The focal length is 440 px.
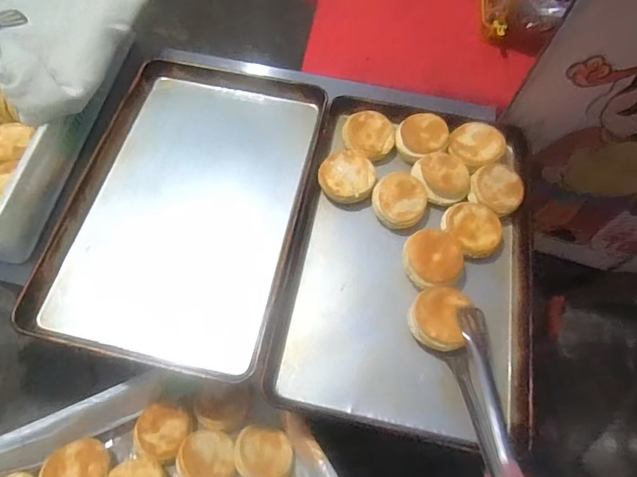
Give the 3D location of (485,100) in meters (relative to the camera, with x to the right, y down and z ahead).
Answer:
(0.390, -0.326, 1.025)

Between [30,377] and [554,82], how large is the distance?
5.558 ft

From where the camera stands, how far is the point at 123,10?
862 millimetres

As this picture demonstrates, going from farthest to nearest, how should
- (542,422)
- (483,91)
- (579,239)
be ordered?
1. (542,422)
2. (579,239)
3. (483,91)

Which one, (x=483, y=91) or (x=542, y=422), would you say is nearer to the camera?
(x=483, y=91)

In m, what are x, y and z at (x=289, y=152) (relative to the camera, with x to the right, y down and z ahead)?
(-0.060, -0.179, 0.900)

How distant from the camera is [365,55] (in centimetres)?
111.3

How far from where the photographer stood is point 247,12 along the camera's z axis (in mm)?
2049

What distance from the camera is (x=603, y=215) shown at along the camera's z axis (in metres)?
1.08

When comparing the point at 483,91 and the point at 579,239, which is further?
the point at 579,239

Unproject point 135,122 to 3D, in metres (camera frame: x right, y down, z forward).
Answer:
(-0.369, -0.234, 0.868)

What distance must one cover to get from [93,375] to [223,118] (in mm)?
1080

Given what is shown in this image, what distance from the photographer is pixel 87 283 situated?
771 mm

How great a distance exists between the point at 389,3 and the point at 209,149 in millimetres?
715

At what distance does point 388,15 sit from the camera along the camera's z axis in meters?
1.18

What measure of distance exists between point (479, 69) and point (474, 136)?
35.4 centimetres

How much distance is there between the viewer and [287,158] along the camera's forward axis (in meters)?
0.90

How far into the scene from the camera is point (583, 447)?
1.48 m

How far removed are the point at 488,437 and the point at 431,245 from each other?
29.5 cm

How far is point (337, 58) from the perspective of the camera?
1108mm

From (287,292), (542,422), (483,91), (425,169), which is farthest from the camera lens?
(542,422)

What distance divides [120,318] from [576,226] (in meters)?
1.10

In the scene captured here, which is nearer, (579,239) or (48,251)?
(48,251)
